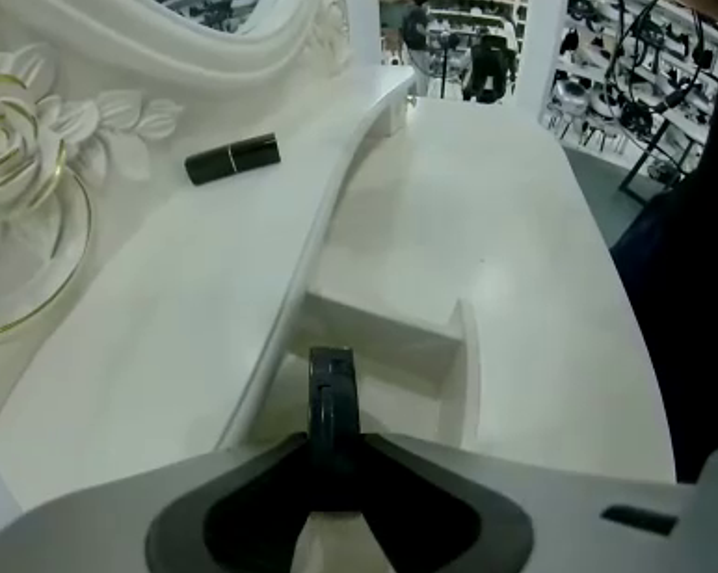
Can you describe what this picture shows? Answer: A gripper reaches over an open compartment in a white, ornately carved vanity, with a black tube lying on the raised ledge and a cluttered room in the background.
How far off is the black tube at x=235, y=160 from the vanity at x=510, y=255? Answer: 26.6 cm
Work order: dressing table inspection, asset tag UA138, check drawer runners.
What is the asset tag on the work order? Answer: UA138
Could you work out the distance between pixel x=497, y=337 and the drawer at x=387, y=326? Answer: 11.2 cm
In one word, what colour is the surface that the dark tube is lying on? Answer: White
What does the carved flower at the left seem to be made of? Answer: Painted wood or molded resin
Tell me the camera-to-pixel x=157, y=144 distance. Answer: 16.5 cm
